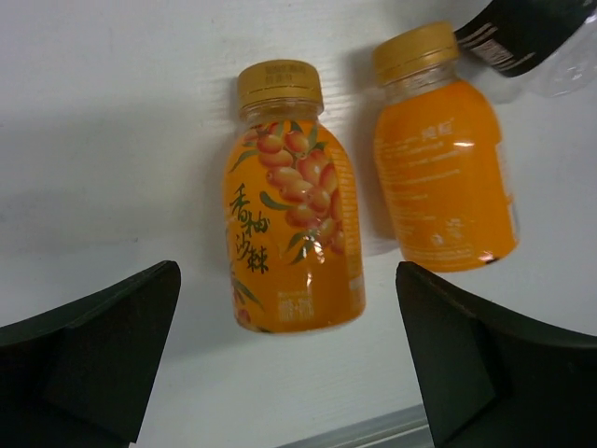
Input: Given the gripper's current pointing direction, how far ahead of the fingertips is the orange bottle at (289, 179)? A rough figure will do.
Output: About 3 cm along the axis.
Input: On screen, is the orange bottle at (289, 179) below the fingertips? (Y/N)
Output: N.
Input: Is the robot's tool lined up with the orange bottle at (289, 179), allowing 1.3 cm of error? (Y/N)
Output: N
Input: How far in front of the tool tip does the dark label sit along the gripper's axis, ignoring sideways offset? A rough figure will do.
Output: I'd say 10 cm.
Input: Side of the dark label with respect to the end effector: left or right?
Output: The dark label? right.
